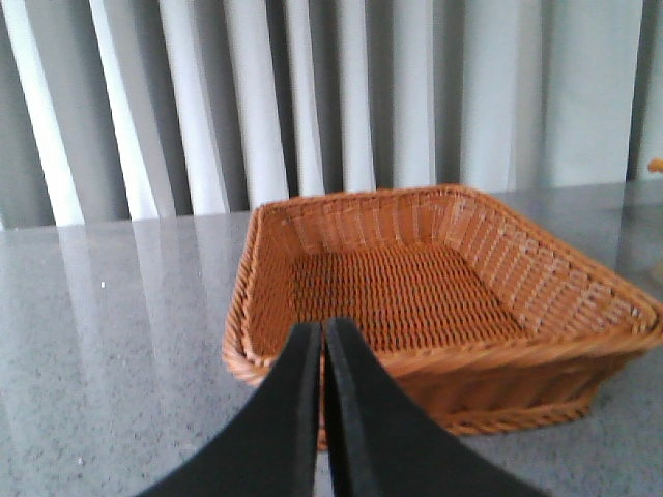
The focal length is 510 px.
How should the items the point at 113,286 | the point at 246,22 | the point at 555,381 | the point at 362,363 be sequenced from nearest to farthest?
1. the point at 362,363
2. the point at 555,381
3. the point at 113,286
4. the point at 246,22

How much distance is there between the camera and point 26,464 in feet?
0.933

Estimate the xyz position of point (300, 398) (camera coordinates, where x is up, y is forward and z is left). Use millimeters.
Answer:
(-27, 80, 5)

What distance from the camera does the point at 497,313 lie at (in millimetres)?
395

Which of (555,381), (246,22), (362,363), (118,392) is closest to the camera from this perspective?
(362,363)

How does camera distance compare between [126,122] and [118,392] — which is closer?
[118,392]

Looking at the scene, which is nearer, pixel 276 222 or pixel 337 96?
pixel 276 222

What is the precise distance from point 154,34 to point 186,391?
54.1cm

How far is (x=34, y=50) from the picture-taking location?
2.179 feet

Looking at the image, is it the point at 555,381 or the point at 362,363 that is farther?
the point at 555,381

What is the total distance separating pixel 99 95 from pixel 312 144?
309 mm

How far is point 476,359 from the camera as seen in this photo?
24.2 cm

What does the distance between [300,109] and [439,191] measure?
269mm

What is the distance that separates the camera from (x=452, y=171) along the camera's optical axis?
0.782 metres

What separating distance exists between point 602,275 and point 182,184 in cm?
61.0

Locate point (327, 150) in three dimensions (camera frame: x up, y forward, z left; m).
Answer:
(0.112, 0.759, 0.006)

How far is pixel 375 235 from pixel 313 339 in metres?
0.443

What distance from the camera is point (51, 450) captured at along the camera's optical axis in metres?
0.294

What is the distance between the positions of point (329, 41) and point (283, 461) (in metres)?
0.706

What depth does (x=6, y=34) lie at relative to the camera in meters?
0.677

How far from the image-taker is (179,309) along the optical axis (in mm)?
461

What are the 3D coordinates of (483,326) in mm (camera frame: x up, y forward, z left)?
(-75, 377, -112)

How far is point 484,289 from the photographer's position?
43.5 centimetres
